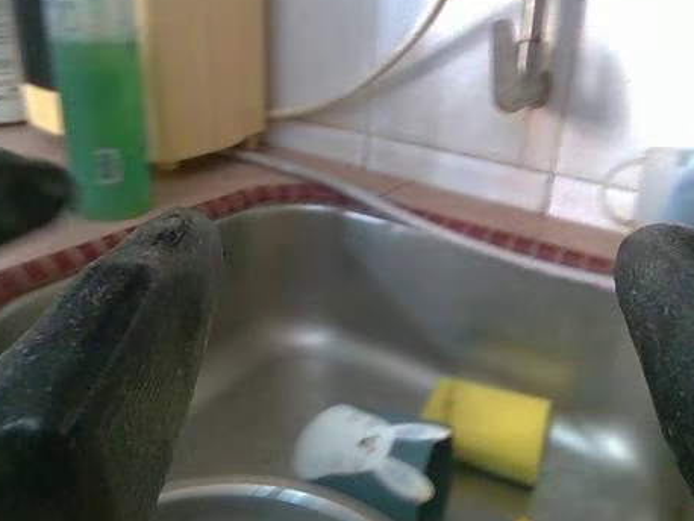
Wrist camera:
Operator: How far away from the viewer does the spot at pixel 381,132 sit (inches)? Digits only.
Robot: 23.5
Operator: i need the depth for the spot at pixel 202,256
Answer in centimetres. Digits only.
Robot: 9.3
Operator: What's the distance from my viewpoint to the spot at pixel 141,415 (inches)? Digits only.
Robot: 2.8
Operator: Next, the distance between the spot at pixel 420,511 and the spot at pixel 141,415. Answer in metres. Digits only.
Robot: 0.338
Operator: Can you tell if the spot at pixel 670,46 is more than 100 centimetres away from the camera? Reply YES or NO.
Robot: NO.
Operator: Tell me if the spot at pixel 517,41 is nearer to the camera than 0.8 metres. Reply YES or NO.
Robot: YES.
